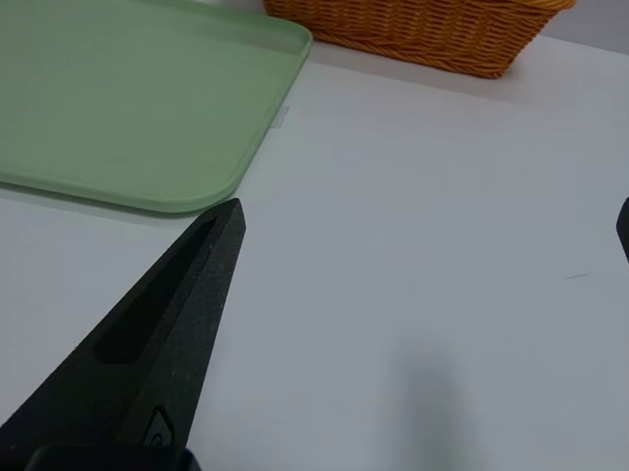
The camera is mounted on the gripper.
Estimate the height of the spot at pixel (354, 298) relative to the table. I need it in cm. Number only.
0.0
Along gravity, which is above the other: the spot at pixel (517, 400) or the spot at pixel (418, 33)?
spot at pixel (418, 33)
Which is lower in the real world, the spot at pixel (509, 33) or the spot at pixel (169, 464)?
spot at pixel (509, 33)
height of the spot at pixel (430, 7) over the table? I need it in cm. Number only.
5.5
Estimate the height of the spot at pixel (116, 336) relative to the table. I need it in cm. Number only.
11.2
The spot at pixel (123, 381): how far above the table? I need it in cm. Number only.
11.6
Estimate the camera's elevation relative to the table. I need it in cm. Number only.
18.5
